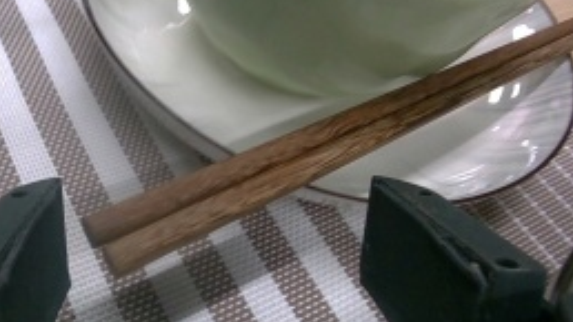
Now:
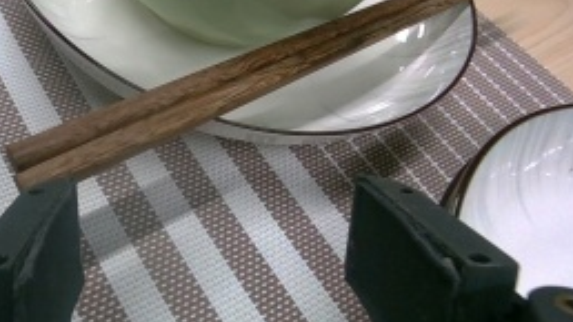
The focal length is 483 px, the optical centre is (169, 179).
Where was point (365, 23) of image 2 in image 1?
[458, 82]
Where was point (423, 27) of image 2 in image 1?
[518, 84]
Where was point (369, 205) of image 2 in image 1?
on the gripper
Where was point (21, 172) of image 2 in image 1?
[104, 244]
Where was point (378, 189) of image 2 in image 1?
on the gripper
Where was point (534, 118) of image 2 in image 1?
out of view
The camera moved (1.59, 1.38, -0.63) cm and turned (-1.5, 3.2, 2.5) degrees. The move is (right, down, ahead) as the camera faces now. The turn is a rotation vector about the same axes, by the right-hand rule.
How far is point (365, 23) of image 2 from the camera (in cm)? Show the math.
Match in image 1: (458, 82)
Lens distortion: small
Without the rotation = (458, 82) rotated by (1.5, -3.2, -2.5) degrees = (419, 60)
Disparity in x = 419 - 365 = 54 px
Pixels from centre = 419 - 169 = 250 px
Depth = (focal length × move right - pixels from centre × move ahead) / disparity = (483 × 1.59 - 250 × (-0.63)) / 54 = (767.97 - (-157.5)) / 54 = 925.47 / 54 = 17.1 cm
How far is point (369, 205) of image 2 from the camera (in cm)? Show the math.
Match in image 1: it moves with the camera, so can't triangulate
Depth by eye ≈ 9.3 cm
